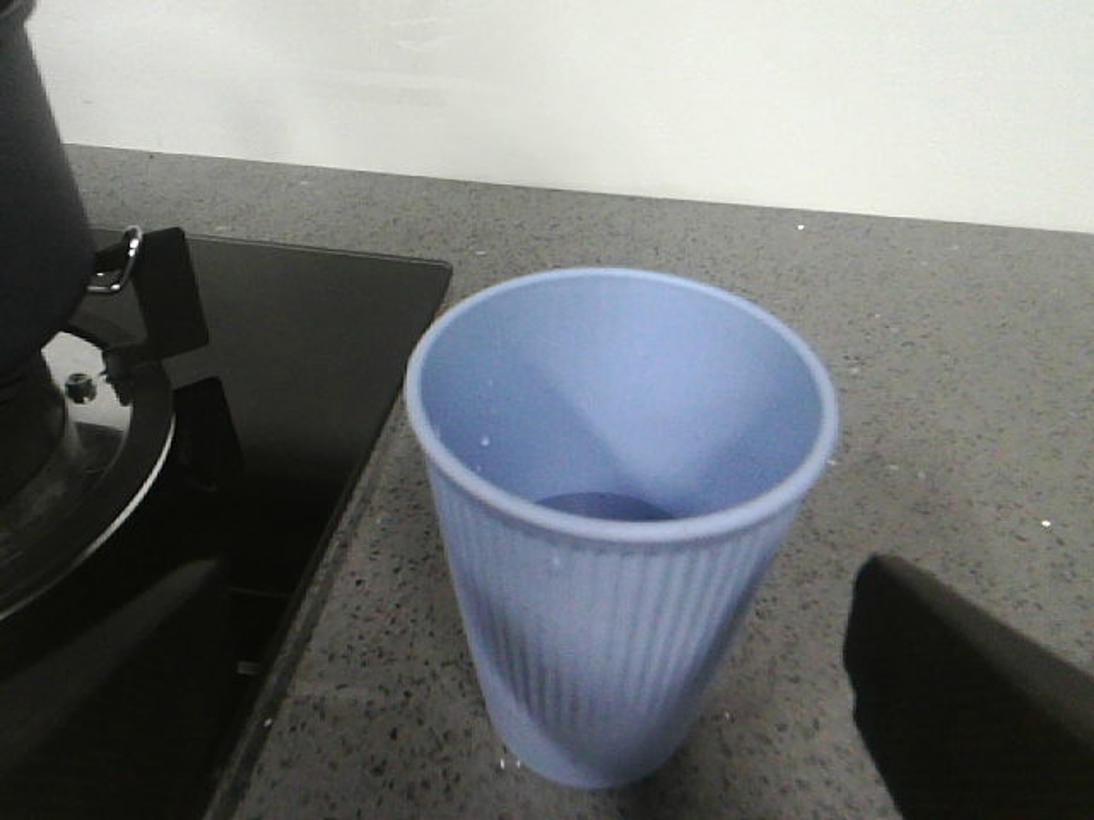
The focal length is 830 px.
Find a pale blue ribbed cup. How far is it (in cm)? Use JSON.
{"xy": [619, 532], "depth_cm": 13.4}
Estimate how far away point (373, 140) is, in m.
0.47
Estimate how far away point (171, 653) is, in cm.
9.5
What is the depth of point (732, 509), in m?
0.14
